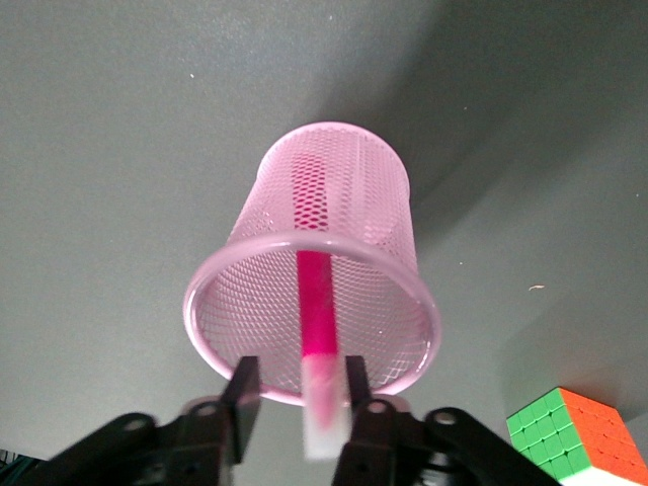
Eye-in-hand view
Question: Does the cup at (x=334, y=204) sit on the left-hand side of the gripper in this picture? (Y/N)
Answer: N

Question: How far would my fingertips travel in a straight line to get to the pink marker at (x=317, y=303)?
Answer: 4.4 centimeters

